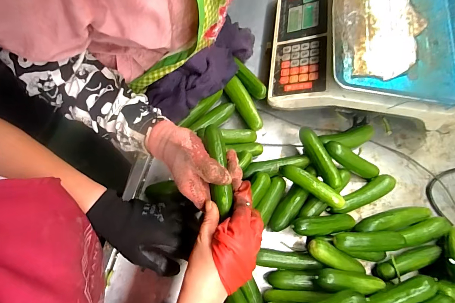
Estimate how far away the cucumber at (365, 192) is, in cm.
47.9
